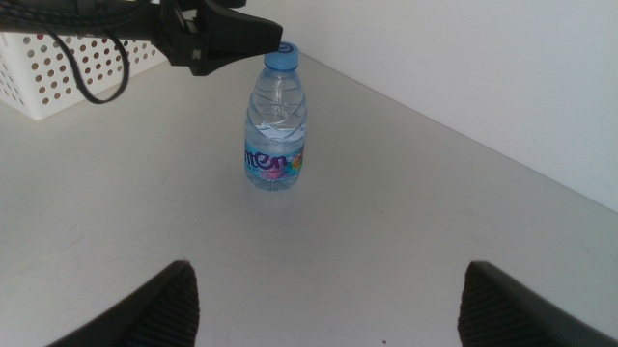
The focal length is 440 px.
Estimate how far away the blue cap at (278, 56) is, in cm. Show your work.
Actual size ≈ 3.2 cm
Endpoints: (265, 56), (298, 56)
Size in pixels = 298 - 265 = 33 px
Distance from the camera = focal length · actual size / size in pixels = 440 · 3.2 / 33 = 42.7 cm
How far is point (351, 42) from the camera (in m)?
0.680
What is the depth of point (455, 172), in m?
0.562
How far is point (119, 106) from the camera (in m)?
0.590
